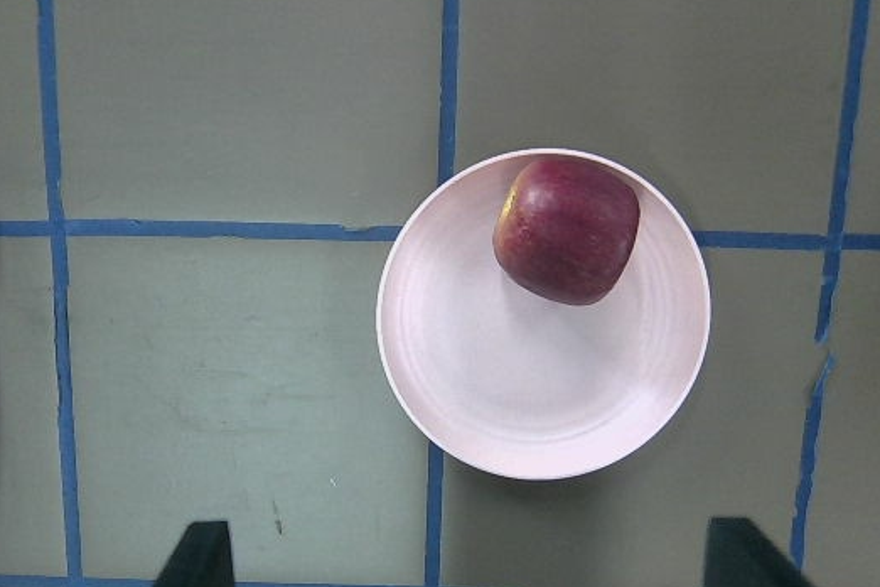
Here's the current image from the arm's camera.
Q: how much distance between gripper fingers and the plate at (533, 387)
A rough figure will do. Reply in plain English.
A: 34 centimetres, roughly.
